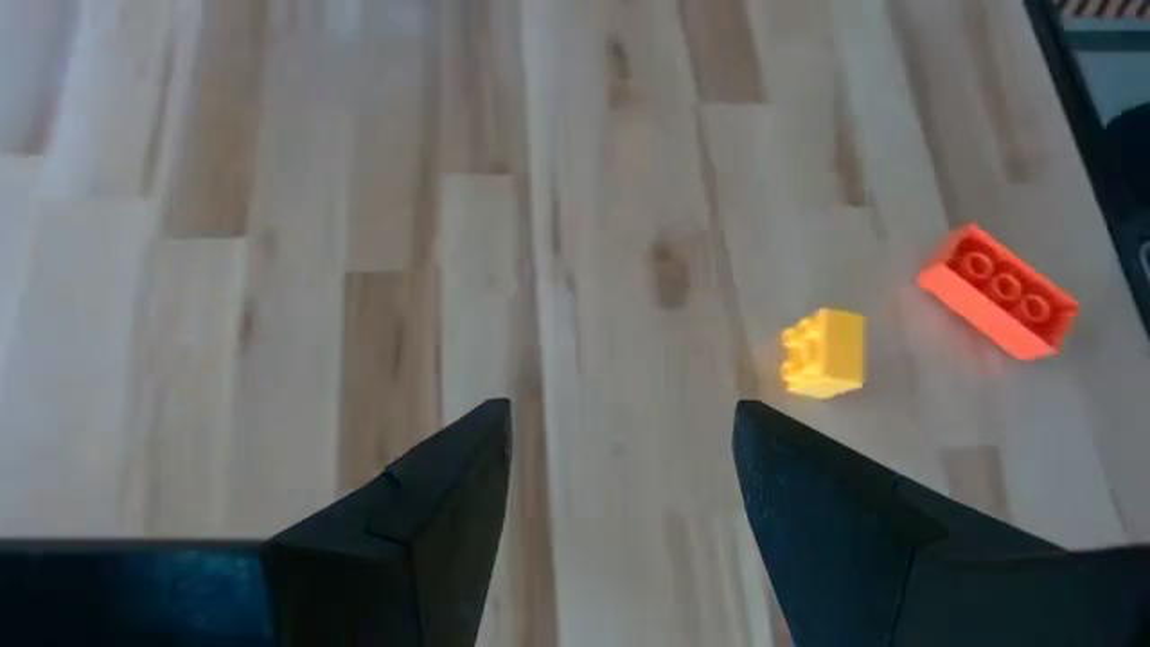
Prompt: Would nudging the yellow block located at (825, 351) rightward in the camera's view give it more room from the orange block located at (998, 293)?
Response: No.

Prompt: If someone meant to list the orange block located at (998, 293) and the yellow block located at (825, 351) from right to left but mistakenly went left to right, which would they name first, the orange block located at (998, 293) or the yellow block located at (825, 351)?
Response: The yellow block.

